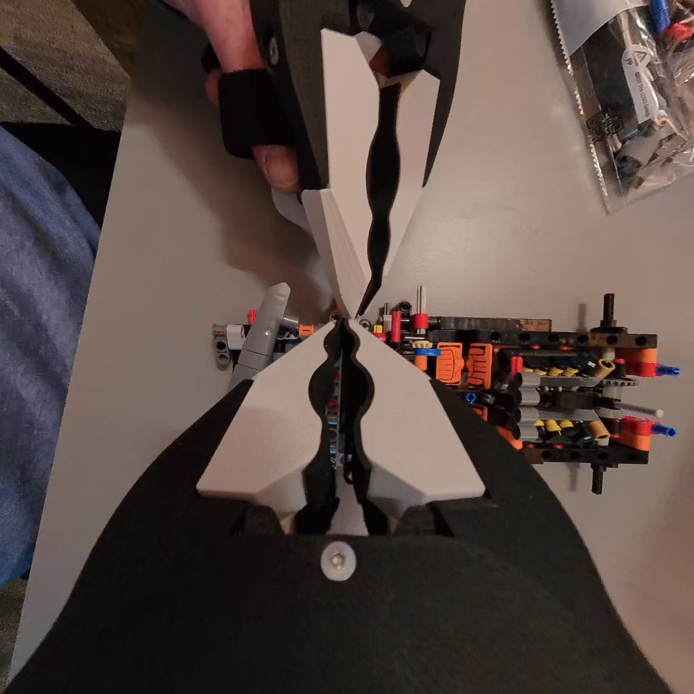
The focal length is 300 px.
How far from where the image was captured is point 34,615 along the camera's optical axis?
7.43 inches

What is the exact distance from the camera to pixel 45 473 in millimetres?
188

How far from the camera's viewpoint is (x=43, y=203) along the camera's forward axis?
200mm

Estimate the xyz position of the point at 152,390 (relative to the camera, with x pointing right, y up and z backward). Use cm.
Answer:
(-12.3, -2.7, -19.0)

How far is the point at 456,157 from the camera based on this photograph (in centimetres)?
19.2

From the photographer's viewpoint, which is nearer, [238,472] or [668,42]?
[238,472]

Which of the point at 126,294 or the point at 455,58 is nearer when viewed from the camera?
the point at 455,58

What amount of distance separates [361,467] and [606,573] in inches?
9.20

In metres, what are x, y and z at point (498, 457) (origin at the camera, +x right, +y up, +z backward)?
(0.035, -0.026, -0.072)

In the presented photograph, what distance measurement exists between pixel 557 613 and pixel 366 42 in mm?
183

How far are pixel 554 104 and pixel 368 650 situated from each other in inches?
10.78

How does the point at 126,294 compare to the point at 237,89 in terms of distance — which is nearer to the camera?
the point at 237,89

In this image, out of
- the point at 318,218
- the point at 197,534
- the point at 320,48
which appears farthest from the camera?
the point at 318,218

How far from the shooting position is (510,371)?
160 millimetres

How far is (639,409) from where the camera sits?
6.77 inches

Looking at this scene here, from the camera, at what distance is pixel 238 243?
7.45 inches

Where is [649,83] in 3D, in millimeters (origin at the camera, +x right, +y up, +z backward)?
(163, 142, -168)

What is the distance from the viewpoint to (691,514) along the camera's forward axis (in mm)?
200

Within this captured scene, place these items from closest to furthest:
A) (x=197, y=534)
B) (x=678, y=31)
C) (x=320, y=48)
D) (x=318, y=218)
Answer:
(x=197, y=534) < (x=320, y=48) < (x=318, y=218) < (x=678, y=31)

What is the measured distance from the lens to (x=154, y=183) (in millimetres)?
187

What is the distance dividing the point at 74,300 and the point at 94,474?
4.48 inches

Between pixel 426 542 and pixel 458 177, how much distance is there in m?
0.205

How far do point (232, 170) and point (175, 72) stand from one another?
67mm
